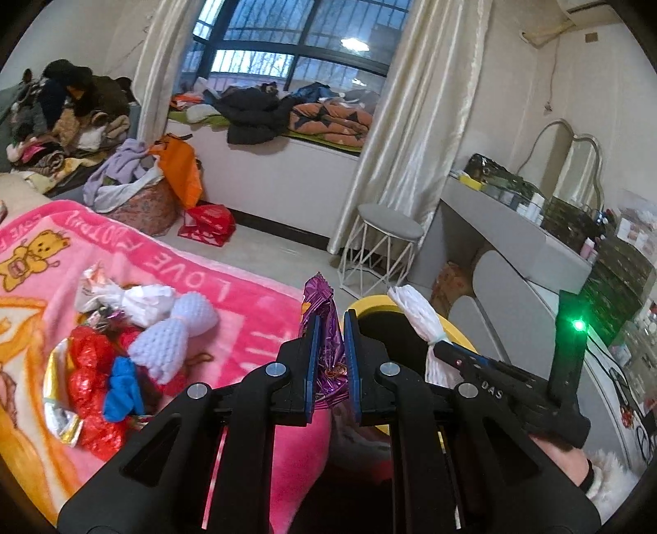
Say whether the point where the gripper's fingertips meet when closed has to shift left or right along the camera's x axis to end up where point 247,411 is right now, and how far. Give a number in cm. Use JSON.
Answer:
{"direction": "left", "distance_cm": 2.1}

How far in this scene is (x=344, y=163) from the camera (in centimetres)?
140.1

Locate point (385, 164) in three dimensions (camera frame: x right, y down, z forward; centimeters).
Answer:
(30.9, -51.9, 127.0)

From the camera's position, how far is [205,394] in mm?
62

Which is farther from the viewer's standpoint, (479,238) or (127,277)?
(479,238)

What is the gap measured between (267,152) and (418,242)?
3.560 ft

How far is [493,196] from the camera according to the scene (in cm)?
110.7

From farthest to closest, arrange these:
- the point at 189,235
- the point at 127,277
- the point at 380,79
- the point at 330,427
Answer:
the point at 380,79 → the point at 189,235 → the point at 127,277 → the point at 330,427

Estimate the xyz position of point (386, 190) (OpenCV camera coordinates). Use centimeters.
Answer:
(32.6, -40.0, 136.3)

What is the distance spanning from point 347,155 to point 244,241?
2.675ft

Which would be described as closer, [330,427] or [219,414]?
[219,414]

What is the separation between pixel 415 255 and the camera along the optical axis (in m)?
1.542

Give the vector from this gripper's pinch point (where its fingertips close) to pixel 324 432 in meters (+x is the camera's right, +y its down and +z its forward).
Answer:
(-0.005, 0.163, 0.113)

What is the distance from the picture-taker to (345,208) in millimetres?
1279

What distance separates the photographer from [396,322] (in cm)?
43.4

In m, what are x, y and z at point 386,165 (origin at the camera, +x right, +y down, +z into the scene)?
(0.311, -0.516, 1.270)

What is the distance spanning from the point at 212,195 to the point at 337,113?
0.997 meters

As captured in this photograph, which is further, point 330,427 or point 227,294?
point 227,294

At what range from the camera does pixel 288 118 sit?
4.234ft

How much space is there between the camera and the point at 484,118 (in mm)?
1131

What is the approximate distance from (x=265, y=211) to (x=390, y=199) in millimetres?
808

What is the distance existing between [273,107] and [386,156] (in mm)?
739

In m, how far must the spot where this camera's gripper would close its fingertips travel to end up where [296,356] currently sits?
0.046

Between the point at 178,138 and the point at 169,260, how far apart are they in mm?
1246

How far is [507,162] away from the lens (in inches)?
48.30

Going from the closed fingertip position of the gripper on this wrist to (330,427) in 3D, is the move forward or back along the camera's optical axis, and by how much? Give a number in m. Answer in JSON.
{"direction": "forward", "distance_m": 0.125}

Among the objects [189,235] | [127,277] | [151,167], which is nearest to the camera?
[127,277]
